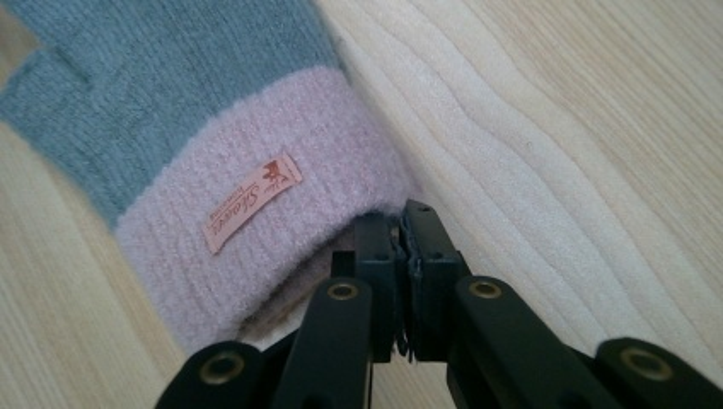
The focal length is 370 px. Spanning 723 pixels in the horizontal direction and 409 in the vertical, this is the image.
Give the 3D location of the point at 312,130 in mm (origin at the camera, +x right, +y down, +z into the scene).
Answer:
(-15, -24, 120)

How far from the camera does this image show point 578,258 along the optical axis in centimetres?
13.1

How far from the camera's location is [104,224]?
13.6 cm

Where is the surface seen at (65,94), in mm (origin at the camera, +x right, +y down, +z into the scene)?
(-110, -41, 137)

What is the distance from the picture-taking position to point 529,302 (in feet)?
0.423

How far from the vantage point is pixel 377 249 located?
3.09 inches

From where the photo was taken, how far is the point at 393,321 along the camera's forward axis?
0.075 metres

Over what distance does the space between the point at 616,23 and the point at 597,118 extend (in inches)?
1.61

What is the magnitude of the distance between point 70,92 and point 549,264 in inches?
7.32

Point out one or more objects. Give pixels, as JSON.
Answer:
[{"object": "small orange label", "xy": [253, 201]}, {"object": "pink cuff", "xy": [282, 212]}]

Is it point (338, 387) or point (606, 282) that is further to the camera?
point (606, 282)

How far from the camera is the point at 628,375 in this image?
0.052 m

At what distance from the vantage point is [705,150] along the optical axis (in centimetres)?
13.6

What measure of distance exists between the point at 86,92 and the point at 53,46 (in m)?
0.023

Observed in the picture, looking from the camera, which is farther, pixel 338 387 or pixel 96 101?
pixel 96 101

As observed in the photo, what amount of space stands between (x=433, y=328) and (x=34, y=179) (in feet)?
0.518

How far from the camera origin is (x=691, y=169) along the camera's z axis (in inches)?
5.30
